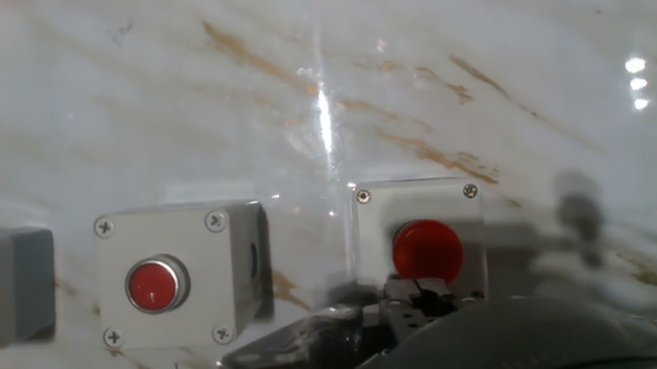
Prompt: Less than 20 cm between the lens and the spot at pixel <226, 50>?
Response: nope

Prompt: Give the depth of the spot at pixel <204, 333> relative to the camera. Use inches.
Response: It's about 9.7 in away.

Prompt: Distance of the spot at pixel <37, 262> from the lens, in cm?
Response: Roughly 31.8 cm from the viewpoint.

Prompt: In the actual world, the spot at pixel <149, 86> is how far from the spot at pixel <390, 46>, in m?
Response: I'd say 0.171 m.

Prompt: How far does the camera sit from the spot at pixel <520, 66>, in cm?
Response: 31.7 cm from the camera.

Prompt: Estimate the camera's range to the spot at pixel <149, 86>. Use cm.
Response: 32.8 cm.

